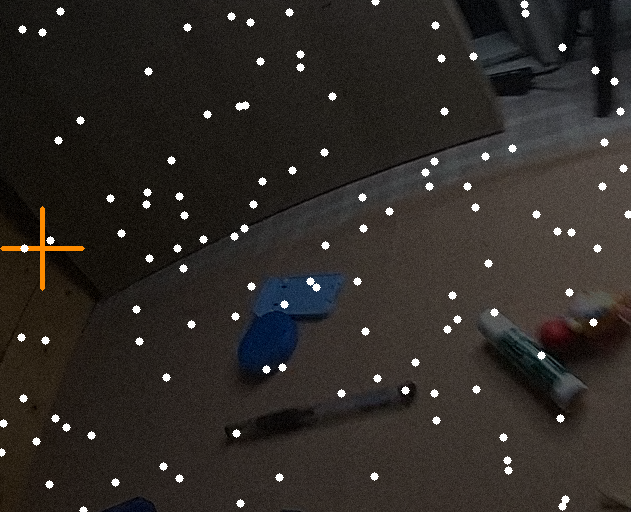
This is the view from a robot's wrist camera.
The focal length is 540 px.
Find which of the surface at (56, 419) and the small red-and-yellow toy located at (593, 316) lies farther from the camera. surface at (56, 419)
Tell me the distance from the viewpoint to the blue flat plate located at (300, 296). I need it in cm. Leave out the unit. 40.3
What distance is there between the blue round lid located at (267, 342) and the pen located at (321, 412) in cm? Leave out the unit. 7.9
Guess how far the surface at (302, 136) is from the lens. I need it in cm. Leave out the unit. 47.1
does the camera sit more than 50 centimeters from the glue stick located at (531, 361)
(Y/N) N
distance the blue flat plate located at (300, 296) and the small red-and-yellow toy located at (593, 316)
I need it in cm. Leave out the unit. 22.6
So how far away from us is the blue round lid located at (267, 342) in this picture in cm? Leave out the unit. 37.9
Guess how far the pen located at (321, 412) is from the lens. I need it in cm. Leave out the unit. 31.9
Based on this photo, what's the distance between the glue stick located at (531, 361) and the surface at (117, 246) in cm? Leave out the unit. 53.1
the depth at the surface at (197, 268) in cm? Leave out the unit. 57.0
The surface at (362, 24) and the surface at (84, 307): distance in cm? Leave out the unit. 53.5
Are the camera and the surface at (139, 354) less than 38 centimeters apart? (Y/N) N
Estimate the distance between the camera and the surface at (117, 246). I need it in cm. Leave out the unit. 63.4
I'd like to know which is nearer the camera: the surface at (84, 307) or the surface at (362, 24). surface at (362, 24)
